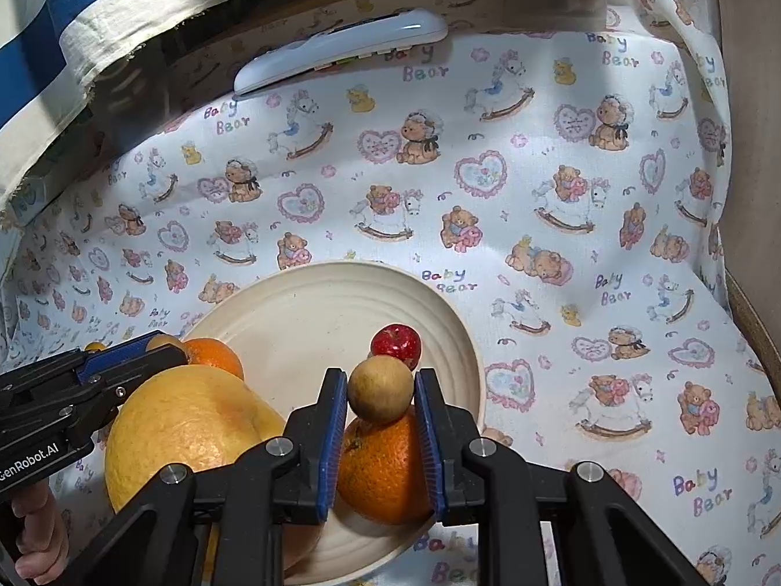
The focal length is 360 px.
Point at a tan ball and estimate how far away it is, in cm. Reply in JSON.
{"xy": [380, 390], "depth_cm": 11.0}
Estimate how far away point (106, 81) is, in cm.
18.7
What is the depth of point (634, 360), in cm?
17.1
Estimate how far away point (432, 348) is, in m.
0.185
